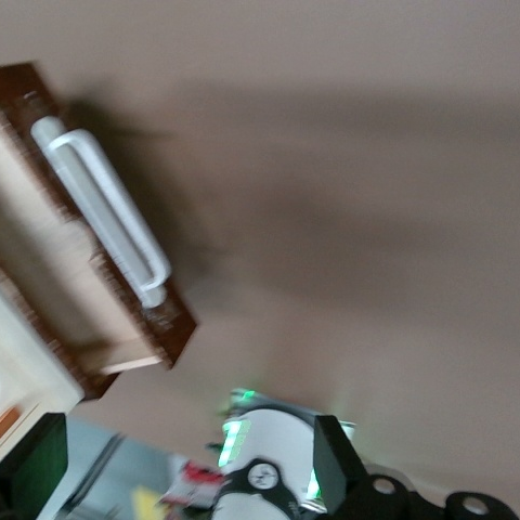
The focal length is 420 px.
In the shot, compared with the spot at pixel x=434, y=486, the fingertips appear higher.
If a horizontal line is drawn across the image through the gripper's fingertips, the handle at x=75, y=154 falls above it.
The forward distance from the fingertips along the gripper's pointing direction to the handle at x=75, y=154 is 24.8 centimeters.
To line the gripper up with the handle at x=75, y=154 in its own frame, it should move 11.9 centimeters to the left and 11.7 centimeters up.
